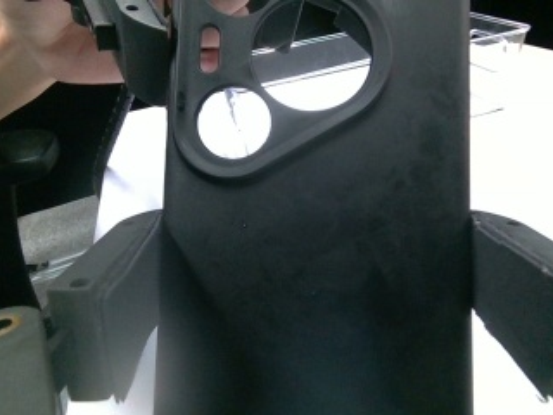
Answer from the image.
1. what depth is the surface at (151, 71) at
around 90 mm
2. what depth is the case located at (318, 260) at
around 80 mm
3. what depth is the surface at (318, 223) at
around 80 mm
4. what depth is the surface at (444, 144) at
around 82 mm
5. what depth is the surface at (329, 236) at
around 81 mm
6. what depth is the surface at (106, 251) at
around 74 mm
